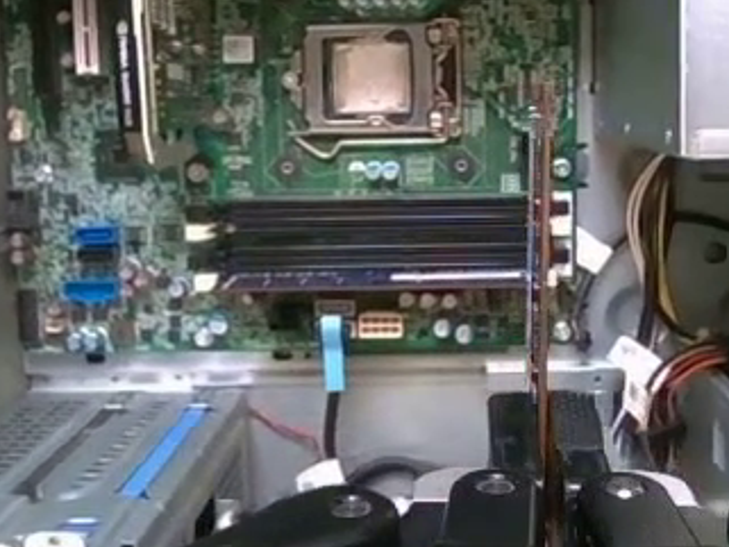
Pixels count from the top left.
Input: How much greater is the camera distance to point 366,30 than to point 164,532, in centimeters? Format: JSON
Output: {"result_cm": 6.0}
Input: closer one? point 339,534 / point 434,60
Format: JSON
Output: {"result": "point 339,534"}
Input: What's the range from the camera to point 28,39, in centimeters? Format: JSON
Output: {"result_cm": 39.3}
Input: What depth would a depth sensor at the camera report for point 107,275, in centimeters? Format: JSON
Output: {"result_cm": 40.9}
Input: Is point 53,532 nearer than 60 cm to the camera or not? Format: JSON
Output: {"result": true}
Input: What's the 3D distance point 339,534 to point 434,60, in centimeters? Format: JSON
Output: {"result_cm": 29.2}
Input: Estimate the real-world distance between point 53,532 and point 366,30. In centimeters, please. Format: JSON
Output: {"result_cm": 21.9}
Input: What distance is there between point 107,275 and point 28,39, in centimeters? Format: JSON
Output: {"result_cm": 10.7}
